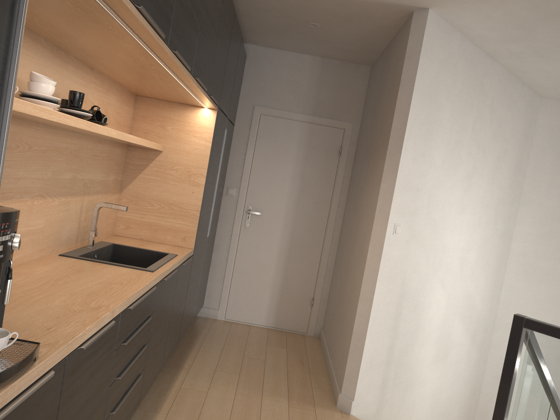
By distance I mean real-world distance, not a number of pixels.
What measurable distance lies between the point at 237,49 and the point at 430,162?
179cm

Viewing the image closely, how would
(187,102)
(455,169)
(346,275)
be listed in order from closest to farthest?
1. (187,102)
2. (455,169)
3. (346,275)

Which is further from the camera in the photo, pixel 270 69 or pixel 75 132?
pixel 270 69

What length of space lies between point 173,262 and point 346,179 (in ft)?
7.57

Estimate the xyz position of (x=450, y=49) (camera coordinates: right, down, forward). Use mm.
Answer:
(1183, -1110, 3372)

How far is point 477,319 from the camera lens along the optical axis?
4.50 metres

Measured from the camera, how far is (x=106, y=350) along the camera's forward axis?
1856 millimetres

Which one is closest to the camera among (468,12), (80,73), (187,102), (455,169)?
(80,73)

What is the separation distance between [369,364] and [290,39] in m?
2.79

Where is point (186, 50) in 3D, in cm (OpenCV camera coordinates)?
(-44, -74, 227)

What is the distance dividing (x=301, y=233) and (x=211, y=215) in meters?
1.02

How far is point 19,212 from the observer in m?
1.29

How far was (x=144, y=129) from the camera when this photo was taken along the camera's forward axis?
3.52 m

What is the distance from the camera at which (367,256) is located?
10.7 ft

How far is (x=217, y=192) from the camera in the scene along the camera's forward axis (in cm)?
436

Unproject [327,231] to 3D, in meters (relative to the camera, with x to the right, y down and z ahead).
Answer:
(0.47, 0.21, 4.78)

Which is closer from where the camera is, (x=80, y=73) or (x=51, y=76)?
(x=51, y=76)

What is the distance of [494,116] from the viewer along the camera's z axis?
4.04m

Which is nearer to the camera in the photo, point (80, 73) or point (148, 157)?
point (80, 73)

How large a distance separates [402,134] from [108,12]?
2096 mm

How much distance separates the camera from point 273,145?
474 centimetres

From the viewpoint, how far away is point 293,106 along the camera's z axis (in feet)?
15.5

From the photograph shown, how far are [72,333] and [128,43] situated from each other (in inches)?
44.3
